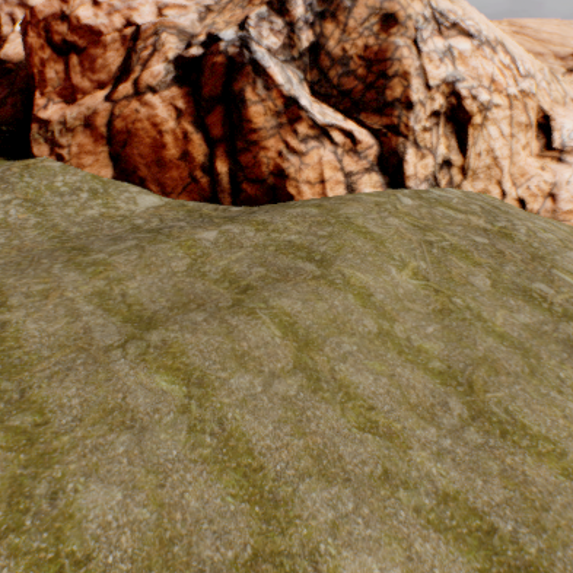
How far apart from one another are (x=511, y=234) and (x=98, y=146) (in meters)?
21.7

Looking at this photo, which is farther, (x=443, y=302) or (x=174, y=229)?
(x=174, y=229)

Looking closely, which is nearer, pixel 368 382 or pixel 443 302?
pixel 368 382

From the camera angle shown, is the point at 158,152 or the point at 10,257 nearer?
the point at 10,257

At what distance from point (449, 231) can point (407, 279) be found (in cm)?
517

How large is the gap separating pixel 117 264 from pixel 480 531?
1260cm

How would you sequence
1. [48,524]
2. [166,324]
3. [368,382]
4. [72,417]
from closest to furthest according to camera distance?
[48,524]
[72,417]
[368,382]
[166,324]

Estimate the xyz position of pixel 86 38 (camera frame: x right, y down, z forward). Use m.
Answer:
(-12.14, -15.07, 26.51)

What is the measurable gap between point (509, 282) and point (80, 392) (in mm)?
14650

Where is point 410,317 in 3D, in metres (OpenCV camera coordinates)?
(3.81, 0.85, 14.62)

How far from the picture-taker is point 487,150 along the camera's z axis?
26.0 meters

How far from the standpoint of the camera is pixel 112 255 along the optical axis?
16.7 metres

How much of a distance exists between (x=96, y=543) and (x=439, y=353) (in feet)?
30.8

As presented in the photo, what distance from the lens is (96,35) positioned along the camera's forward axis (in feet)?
86.8

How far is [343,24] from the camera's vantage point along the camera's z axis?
2403 centimetres

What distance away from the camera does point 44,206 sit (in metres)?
22.5

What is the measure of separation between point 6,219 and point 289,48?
54.1 feet

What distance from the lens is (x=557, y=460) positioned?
1056 cm

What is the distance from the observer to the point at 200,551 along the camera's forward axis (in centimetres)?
770

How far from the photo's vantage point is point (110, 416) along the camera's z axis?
31.9 ft

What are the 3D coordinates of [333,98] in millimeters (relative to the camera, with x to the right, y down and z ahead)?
(2562, -10393, 24470)

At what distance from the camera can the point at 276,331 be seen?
41.5 feet

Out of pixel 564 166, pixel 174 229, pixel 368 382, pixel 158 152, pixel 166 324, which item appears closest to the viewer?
pixel 368 382
